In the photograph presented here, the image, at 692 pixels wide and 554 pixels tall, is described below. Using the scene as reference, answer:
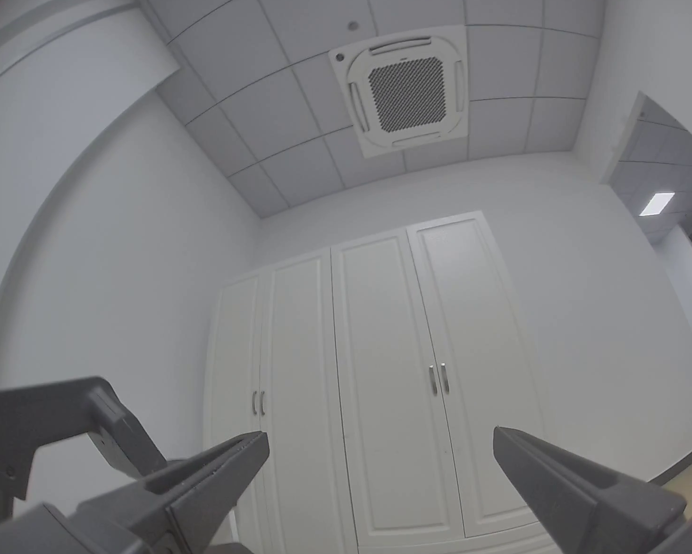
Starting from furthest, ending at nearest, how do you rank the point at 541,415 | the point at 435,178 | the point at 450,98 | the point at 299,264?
1. the point at 435,178
2. the point at 450,98
3. the point at 299,264
4. the point at 541,415

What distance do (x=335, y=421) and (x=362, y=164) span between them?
207.0 centimetres

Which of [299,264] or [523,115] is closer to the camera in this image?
[299,264]

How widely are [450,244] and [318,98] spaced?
4.887 ft

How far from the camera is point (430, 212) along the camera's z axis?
1.906 m

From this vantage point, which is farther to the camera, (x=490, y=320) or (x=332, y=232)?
(x=332, y=232)

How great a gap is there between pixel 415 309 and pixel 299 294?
0.577 meters

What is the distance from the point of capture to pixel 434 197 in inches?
78.01

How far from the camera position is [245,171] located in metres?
2.124

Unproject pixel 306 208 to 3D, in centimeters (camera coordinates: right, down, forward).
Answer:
(-39.6, -68.0, 244.6)

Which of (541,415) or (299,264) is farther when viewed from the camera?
(299,264)

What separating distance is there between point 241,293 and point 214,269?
1.994 feet

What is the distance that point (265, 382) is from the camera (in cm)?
104.7

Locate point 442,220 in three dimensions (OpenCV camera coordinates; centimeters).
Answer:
(46.6, -28.8, 114.8)

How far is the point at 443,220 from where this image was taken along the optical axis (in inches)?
45.04

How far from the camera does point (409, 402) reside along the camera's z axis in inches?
31.79

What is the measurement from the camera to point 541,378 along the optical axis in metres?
0.665

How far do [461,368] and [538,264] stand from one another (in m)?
1.165

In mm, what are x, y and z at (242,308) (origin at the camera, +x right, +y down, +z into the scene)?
(-576, 164, 1318)

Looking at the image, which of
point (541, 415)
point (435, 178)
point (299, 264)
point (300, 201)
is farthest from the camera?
point (300, 201)

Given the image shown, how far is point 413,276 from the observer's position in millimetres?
1058

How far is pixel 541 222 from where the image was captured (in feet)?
5.035

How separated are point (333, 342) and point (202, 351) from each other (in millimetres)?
1018
